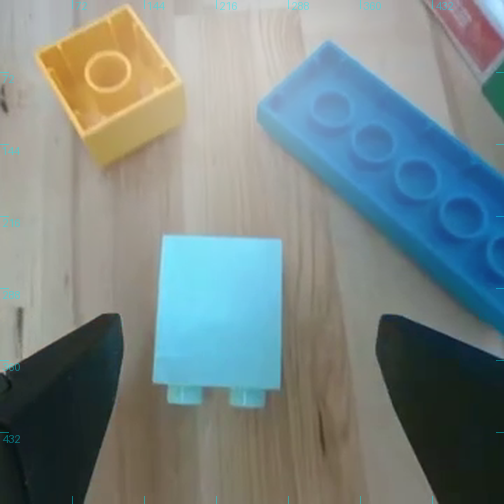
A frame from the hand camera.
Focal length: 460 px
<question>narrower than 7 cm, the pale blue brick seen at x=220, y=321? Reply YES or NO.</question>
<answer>YES</answer>
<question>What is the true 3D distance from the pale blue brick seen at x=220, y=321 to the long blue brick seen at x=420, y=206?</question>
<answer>My estimate is 6.6 cm.</answer>
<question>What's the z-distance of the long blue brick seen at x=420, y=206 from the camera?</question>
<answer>I'd say 12.8 cm.</answer>
